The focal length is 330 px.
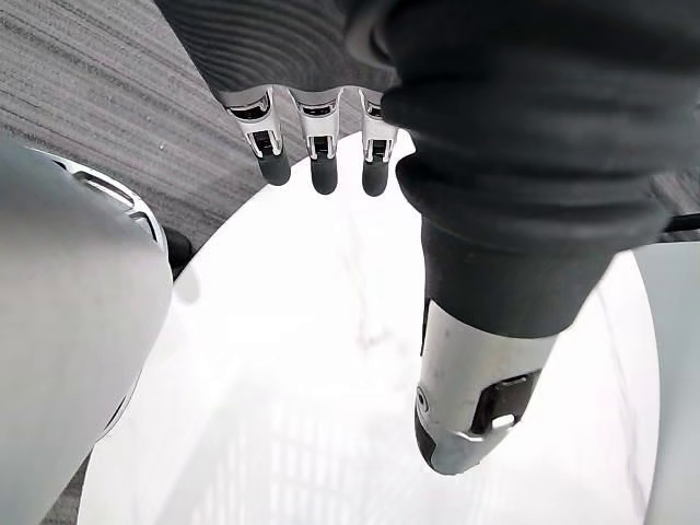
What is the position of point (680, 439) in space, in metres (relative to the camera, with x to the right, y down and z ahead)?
(0.538, 0.279, 0.546)

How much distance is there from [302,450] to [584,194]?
0.967 ft

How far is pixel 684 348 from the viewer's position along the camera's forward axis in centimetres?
58.6

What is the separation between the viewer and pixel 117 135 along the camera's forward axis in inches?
24.46

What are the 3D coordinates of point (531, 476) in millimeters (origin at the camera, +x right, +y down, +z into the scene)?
(218, 259, 421)

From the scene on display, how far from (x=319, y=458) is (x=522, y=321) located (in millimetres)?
282

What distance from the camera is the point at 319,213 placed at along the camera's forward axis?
0.286 meters

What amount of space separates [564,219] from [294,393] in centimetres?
26.6

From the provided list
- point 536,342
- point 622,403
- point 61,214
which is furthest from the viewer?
point 622,403

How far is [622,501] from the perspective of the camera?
516 millimetres

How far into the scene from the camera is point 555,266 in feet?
0.186

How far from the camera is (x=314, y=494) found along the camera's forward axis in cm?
28.7

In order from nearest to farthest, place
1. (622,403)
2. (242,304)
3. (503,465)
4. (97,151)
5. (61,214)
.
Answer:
(61,214)
(242,304)
(503,465)
(622,403)
(97,151)

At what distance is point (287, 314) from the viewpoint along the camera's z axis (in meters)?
0.273

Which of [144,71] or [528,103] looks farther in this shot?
[144,71]

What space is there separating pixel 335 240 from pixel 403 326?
0.114 m

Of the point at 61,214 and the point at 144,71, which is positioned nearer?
the point at 61,214

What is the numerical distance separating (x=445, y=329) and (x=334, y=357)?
0.777 ft

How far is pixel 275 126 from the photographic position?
154mm

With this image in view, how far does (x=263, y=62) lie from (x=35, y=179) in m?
0.129

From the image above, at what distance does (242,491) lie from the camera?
0.836 feet

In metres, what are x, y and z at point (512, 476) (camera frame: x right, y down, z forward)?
(0.189, 0.251, 0.408)

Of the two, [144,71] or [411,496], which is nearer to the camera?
[411,496]
